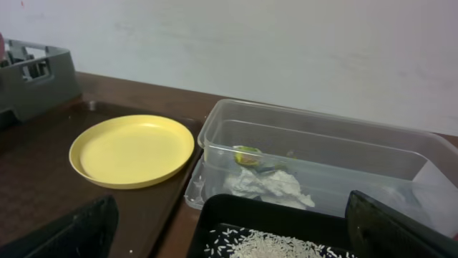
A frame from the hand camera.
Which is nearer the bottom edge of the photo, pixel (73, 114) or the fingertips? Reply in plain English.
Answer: The fingertips are nearer the bottom of the photo than pixel (73, 114).
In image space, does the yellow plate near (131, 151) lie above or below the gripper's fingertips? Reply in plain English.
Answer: In the photo, the yellow plate near (131, 151) is above the gripper's fingertips.
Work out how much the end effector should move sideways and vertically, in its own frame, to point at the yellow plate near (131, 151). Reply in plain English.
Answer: The in-plane displacement from the gripper axis to the yellow plate near (131, 151) amounts to 15.8cm left and 12.1cm down.
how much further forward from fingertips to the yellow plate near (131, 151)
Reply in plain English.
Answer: Ignoring sideways offset, the yellow plate near (131, 151) is ahead of the fingertips along the tool axis by 25.6cm.
